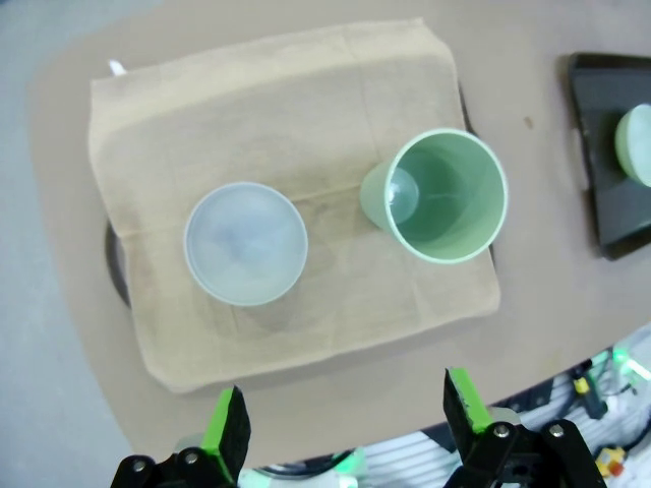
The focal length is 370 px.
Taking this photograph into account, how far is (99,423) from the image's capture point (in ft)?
1.292

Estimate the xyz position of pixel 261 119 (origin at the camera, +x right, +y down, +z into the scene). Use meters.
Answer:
(-0.059, -0.137, 0.362)

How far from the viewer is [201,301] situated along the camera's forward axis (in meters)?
0.384

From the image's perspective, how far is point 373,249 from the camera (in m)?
0.404

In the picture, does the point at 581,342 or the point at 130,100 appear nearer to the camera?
the point at 130,100

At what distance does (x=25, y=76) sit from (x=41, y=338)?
0.330 m

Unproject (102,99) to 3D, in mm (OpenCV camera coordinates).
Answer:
(-242, -170, 337)

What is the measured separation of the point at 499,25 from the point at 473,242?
36.4 cm

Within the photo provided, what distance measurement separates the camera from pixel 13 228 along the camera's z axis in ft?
1.111

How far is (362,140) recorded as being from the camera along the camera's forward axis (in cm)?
38.2

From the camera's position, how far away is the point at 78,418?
38.8cm

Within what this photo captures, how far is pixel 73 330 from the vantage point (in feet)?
1.211

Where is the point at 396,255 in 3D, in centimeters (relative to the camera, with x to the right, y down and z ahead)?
(8.6, 0.4, 40.8)

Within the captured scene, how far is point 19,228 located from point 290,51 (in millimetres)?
380

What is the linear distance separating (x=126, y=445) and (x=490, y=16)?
764mm

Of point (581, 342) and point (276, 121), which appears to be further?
point (581, 342)

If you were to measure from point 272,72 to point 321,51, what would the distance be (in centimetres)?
6.2

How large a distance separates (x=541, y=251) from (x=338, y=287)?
306 mm

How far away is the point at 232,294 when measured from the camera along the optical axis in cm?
34.9

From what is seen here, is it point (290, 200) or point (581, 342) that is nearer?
point (290, 200)

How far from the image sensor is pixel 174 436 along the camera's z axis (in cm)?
41.3
